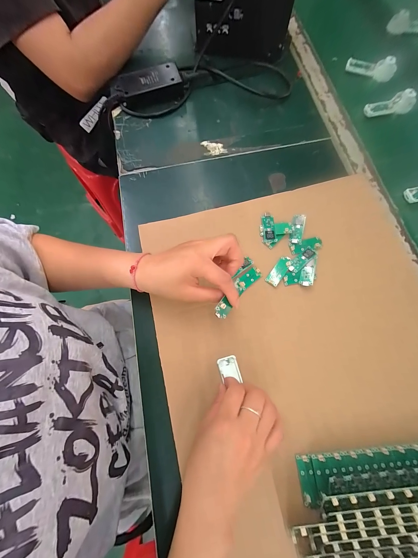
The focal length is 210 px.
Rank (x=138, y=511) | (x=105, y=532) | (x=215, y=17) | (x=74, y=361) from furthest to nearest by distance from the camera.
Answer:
(x=215, y=17) > (x=138, y=511) > (x=105, y=532) > (x=74, y=361)

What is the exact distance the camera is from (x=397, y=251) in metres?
0.34

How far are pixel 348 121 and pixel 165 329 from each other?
1.695 ft

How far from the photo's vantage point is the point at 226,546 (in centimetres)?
18.2

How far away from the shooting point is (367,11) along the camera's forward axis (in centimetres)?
84.7

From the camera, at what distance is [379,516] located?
210mm

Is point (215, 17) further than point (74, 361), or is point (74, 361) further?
point (215, 17)

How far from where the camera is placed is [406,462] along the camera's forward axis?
0.25m

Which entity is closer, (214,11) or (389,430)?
(389,430)

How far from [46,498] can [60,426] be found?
4.4 centimetres

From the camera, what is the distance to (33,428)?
163 mm

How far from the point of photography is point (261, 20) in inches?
15.72

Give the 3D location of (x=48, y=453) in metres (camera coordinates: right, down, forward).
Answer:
(-0.126, 0.136, 0.168)

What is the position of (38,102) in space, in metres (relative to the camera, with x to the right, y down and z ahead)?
(-0.425, -0.439, 0.533)

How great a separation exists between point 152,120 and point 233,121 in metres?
0.16

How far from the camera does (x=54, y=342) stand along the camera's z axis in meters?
0.20

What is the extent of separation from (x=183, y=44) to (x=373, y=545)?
0.83 meters

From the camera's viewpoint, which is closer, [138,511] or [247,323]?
[247,323]

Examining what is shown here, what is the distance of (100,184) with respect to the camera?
855 mm

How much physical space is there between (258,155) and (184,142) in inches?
5.49

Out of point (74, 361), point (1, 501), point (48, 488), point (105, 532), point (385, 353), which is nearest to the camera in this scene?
point (1, 501)

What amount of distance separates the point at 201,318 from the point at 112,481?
19.7 cm

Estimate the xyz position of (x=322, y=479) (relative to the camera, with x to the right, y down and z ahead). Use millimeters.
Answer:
(129, 228, 244)
